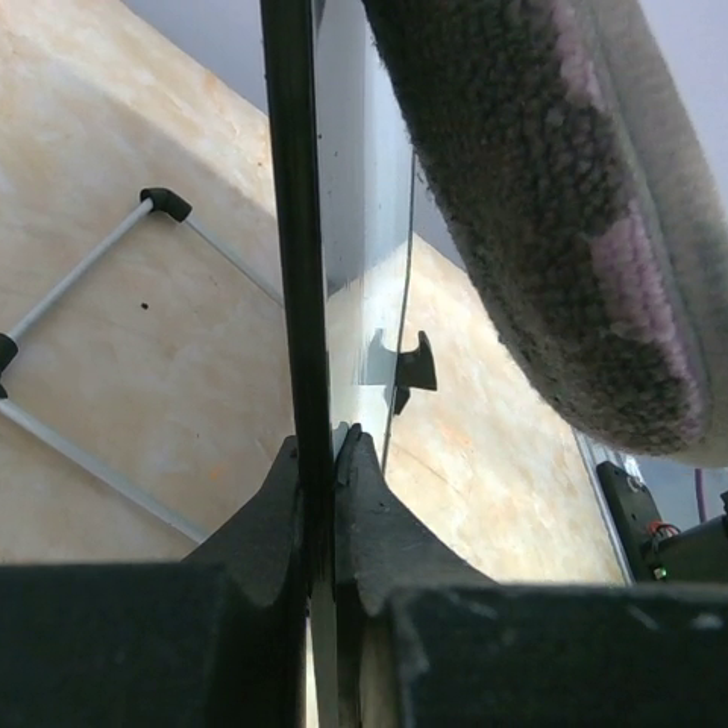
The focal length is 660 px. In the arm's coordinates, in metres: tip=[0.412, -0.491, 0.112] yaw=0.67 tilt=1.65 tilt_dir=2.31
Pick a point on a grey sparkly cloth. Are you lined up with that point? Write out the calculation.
Grey sparkly cloth: at (534, 90)
Where the gripper would land if lowered straight down: (139, 599)
Offset right in the image ≈ -0.040 m, after correcting for the viewing angle (in raw pixels, the point is right of the landing spot)
Offset up in the image ≈ -0.030 m, after correcting for the viewing angle (in raw pixels, the point is above the landing spot)
Image right, in the arm's axes = (cos(yaw), sin(yaw)) = (cos(0.67), sin(0.67)) = (0.784, 0.621)
Image up, in the arm's axes = (-sin(yaw), cos(yaw)) = (-0.621, 0.784)
Move = offset right · image right + offset up · image up = -0.040 · (0.784, 0.621) + (-0.030) · (-0.621, 0.784) = (-0.013, -0.048) m
Goal = tip + move = (0.412, -0.491) + (-0.013, -0.048) = (0.399, -0.539) m
Length of the move = √((-0.013)² + (-0.048)²) = 0.050 m
Lined up (within 0.02 m)? 0.050 ≥ 0.02, so no
